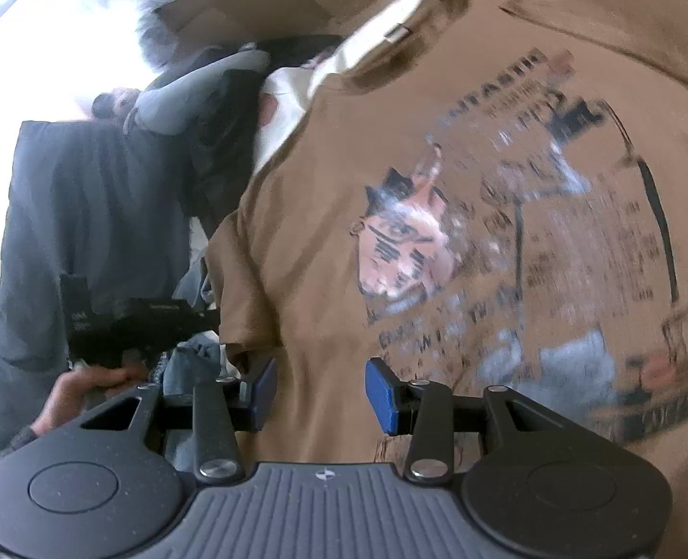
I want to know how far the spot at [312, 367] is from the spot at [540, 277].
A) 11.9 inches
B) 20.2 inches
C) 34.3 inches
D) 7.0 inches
D) 7.0 inches
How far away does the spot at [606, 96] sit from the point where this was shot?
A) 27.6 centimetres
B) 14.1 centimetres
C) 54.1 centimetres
B) 14.1 centimetres
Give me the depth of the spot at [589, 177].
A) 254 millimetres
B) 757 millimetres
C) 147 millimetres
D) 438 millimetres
C) 147 millimetres
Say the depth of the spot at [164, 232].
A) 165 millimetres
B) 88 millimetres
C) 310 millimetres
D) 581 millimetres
D) 581 millimetres
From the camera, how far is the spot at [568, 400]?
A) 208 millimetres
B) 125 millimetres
B) 125 millimetres
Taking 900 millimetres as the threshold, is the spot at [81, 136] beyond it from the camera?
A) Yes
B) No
B) No
